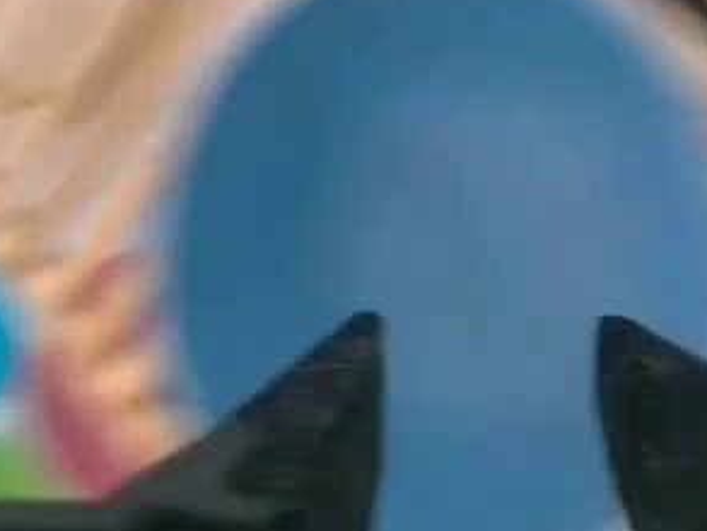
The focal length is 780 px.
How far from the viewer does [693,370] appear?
0.082 m

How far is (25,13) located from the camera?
34.6 centimetres

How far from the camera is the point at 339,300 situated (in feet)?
0.762

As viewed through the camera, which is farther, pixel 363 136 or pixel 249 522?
pixel 363 136

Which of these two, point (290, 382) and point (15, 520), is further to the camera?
point (290, 382)

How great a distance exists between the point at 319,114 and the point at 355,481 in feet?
0.458

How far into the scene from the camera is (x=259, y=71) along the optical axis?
195 millimetres

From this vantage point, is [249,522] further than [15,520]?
Yes

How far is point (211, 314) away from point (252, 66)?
0.065 m

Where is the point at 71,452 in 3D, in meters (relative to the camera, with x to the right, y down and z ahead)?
(-0.168, 0.111, 0.492)

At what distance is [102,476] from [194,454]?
446mm

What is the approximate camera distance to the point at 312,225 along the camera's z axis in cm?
22.4

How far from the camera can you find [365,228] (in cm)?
22.7

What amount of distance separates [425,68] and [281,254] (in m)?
0.065

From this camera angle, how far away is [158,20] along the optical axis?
0.320 meters

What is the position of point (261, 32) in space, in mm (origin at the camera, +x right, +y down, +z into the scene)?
(-22, -57, 190)

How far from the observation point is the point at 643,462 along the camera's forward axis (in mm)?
85

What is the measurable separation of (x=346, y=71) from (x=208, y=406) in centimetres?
9.3

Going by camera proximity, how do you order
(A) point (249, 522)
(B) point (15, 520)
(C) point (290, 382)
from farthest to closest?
(C) point (290, 382), (A) point (249, 522), (B) point (15, 520)

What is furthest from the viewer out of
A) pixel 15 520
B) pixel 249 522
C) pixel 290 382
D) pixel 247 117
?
pixel 247 117

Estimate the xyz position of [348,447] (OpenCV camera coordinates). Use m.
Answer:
(0.000, 0.018, 0.079)

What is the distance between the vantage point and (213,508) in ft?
0.199

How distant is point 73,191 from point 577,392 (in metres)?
0.227
